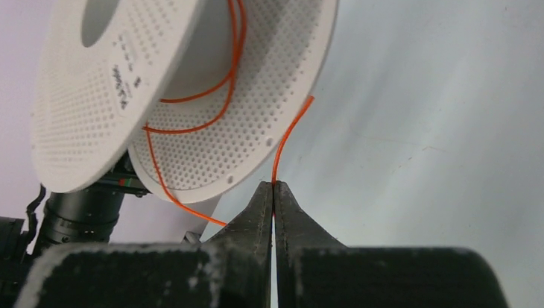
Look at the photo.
Measure how far the white spool at <68, 129> and the spot at <509, 216> are from each other. Reply in plain English. That's roughly 34.4 cm.
What depth would a depth sensor at the camera report for the spot at <500, 52>? Reply in plain English. Depth: 34.8 cm.
Of the two, the white spool at <68, 129> and the spot at <149, 102>, which is closest to the camera? Reply in plain English. That would be the spot at <149, 102>.
